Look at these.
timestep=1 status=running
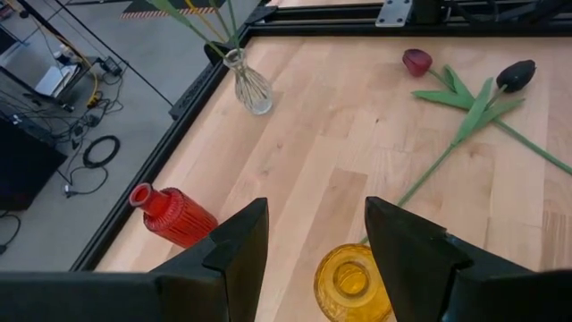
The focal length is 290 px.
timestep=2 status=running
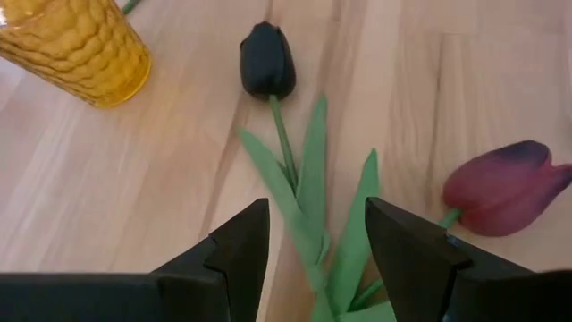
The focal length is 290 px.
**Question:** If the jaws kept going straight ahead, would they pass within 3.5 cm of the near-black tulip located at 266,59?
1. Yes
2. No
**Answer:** 2

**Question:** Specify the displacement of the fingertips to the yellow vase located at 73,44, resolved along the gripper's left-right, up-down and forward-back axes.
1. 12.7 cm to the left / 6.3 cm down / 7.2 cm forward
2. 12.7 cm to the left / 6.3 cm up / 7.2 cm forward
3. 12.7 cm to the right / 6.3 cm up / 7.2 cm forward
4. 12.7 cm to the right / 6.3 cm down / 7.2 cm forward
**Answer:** 2

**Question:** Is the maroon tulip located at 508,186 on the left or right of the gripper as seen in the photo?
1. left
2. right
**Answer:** 2

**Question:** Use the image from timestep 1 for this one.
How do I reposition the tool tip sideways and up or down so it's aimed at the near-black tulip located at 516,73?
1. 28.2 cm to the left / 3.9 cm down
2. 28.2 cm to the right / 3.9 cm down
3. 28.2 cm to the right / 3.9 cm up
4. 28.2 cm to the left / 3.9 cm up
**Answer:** 3

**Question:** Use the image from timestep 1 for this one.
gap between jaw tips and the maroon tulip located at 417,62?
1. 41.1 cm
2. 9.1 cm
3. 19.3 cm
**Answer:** 1

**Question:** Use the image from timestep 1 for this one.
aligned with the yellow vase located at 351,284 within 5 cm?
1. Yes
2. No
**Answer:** 2

